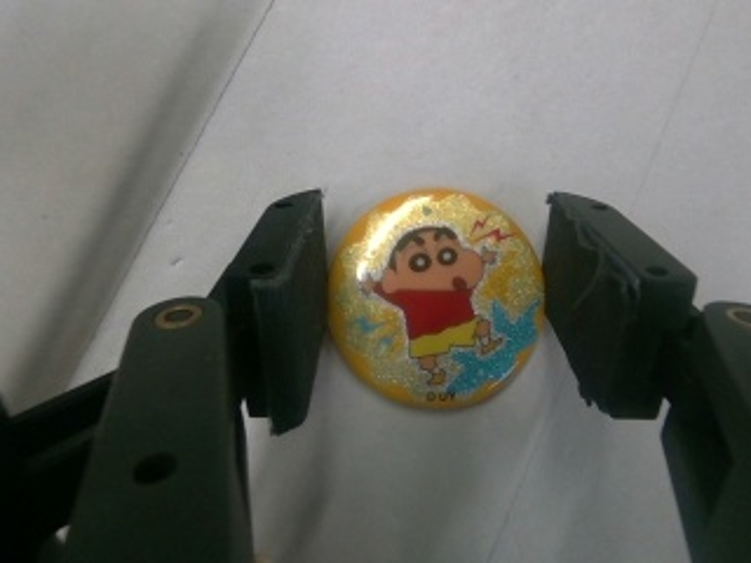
will need to grip the round cartoon badge at 437,275, how wide is it
Answer in centimeters.
=> 3.9
